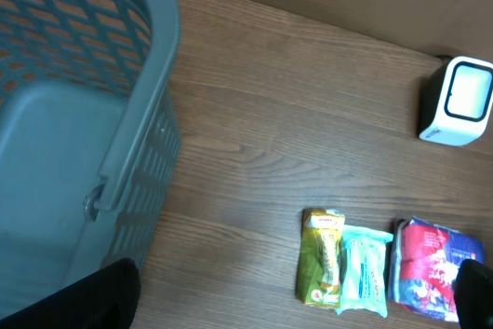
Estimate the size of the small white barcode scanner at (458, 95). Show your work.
Real size ≈ 13.6 cm
Edge pixels: (446, 143), (468, 57)
Size in pixels = √((468 − 446)² + (143 − 57)²) = 89 px
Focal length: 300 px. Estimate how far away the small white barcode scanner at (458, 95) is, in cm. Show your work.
Depth = focal length × real size ÷ size in pixels = 300 × 13.6 ÷ 89 = 45.8 cm
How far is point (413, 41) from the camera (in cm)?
52.9
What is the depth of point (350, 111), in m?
0.510
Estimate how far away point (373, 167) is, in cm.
50.0
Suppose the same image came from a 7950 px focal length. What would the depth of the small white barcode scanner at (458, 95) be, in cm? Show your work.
Depth = focal length × real size ÷ size in pixels = 7950 × 13.6 ÷ 89 = 1214.8 cm
